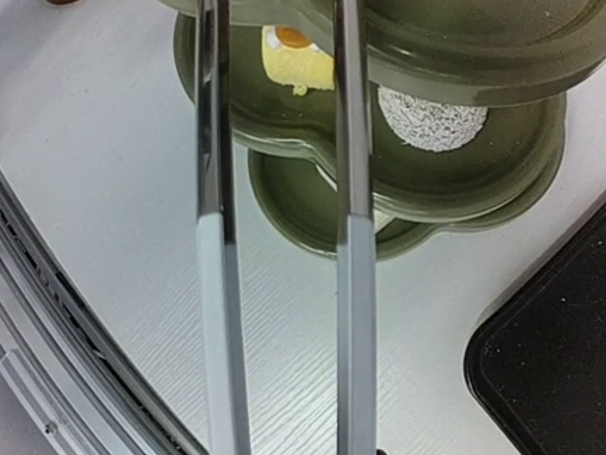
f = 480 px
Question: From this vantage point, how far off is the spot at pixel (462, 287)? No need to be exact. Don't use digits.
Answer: three hundred forty-three millimetres

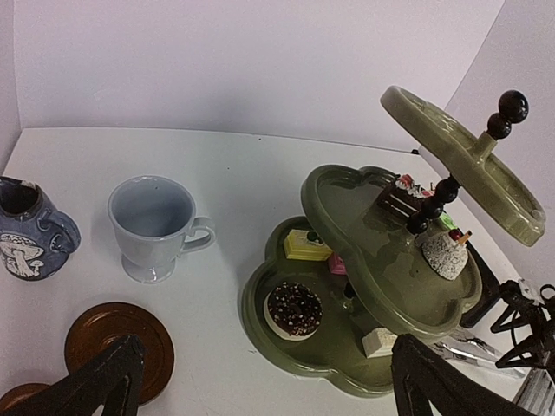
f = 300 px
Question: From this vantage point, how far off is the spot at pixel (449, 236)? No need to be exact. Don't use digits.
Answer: two hundred eighty millimetres

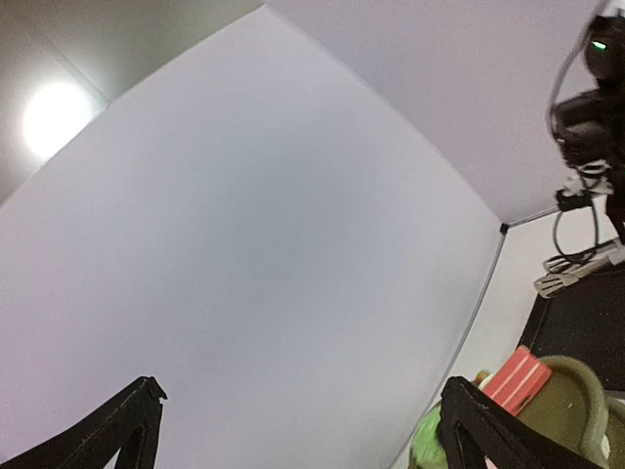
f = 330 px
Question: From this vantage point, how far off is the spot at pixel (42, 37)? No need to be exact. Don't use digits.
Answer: one thousand seventy-one millimetres

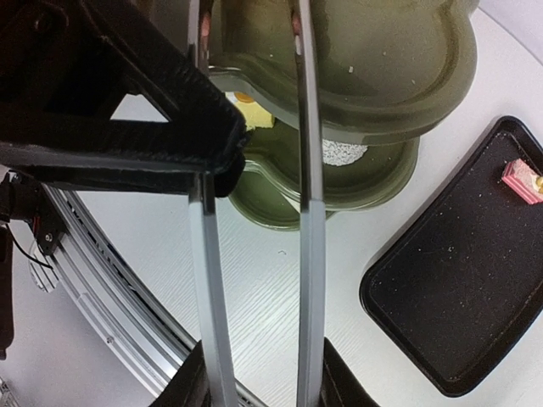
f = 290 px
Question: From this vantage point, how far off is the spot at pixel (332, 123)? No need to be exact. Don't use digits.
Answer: one hundred two millimetres

